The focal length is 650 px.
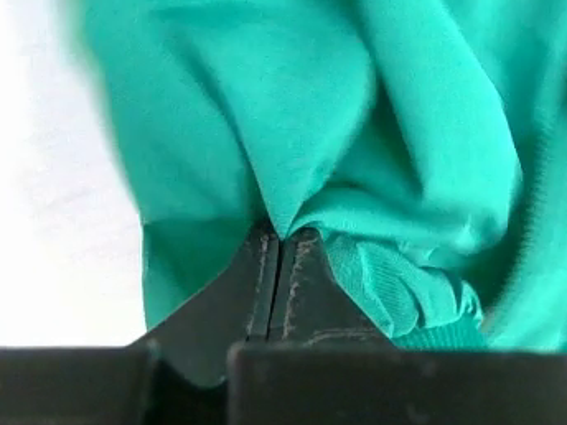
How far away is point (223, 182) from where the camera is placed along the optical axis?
0.17 meters

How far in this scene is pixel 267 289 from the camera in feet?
0.34

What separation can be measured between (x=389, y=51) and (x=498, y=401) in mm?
154

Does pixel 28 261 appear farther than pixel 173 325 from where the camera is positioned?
Yes

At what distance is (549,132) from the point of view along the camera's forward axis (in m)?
0.25

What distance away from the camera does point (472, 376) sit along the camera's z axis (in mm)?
34

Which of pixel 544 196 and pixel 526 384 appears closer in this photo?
pixel 526 384

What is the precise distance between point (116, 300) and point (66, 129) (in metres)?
0.07

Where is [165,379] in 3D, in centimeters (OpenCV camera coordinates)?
(-0.7, 1.1, 4.2)

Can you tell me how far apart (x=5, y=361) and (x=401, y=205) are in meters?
0.16

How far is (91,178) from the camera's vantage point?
0.23 metres

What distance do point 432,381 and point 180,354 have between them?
0.161ft

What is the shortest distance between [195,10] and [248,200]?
5.2 centimetres

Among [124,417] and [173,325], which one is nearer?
[124,417]

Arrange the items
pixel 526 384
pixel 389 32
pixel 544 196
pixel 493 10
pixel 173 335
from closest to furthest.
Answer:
pixel 526 384 < pixel 173 335 < pixel 389 32 < pixel 493 10 < pixel 544 196

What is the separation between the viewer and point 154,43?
17.1cm

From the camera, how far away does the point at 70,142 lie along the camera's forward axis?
225 millimetres

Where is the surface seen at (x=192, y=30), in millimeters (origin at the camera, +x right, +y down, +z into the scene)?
(-24, -48, 169)

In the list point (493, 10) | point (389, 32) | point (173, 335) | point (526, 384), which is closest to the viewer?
point (526, 384)

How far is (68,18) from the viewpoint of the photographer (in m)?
0.21

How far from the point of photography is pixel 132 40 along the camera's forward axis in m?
0.17

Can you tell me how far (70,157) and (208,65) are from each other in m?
0.08

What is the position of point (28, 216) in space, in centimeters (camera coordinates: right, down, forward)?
(-8.9, 0.1, 22.9)
